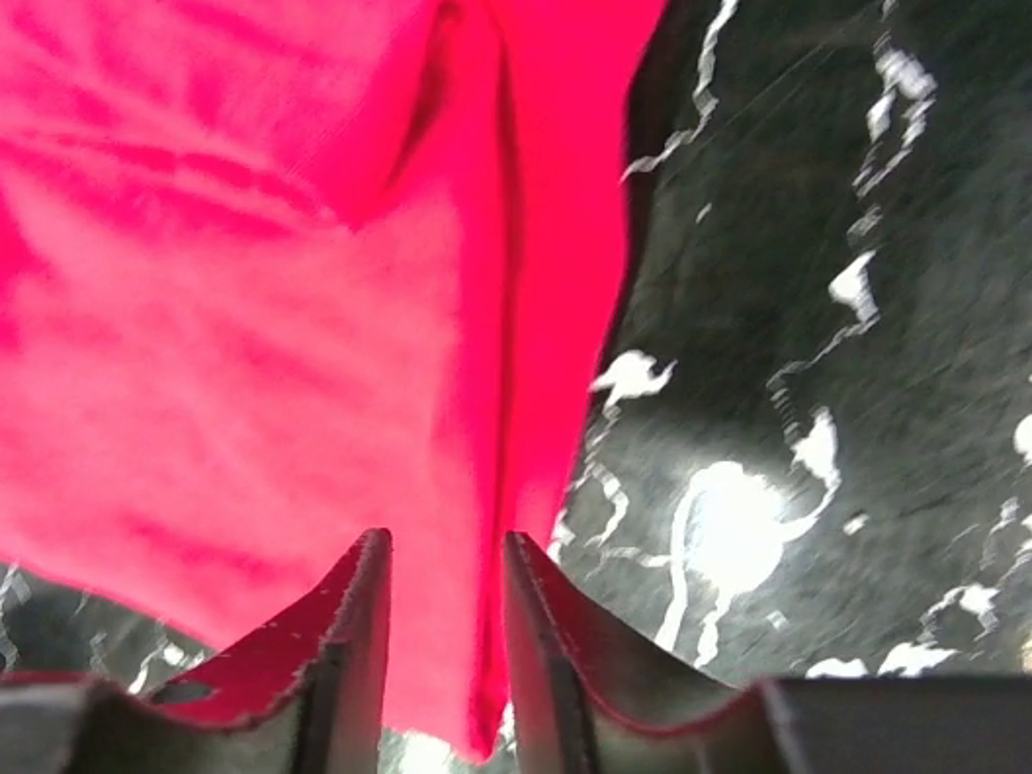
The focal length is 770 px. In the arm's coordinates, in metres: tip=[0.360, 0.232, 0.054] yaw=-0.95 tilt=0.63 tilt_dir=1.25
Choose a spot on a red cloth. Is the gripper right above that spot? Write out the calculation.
Red cloth: pixel (270, 237)
Going straight down, the gripper lands at: (496, 488)
Gap right in the picture ~ -0.049 m
Gap up in the picture ~ 0.055 m
Picture right, in the arm's axes = (cos(yaw), sin(yaw)) = (cos(-0.95), sin(-0.95)) = (0.582, -0.813)
Picture up, in the arm's axes = (-sin(yaw), cos(yaw)) = (0.813, 0.582)
Move = gap right * picture right + gap up * picture up = -0.049 * (0.582, -0.813) + 0.055 * (0.813, 0.582) = (0.016, 0.072) m
Target = tip + move = (0.360, 0.232) + (0.016, 0.072) = (0.376, 0.304) m
Length of the move = sqrt(0.016**2 + 0.072**2) = 0.074 m
Lined up (within 0.02 m)? 0.074 >= 0.02, so no
